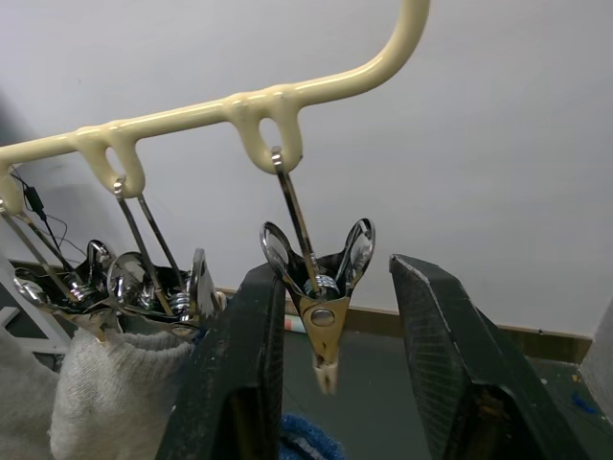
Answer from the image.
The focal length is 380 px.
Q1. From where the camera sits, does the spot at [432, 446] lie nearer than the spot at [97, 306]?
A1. Yes

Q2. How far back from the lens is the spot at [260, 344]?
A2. Approx. 66 mm

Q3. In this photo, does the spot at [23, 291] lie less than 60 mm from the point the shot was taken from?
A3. No

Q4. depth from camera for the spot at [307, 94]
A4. Approx. 87 mm

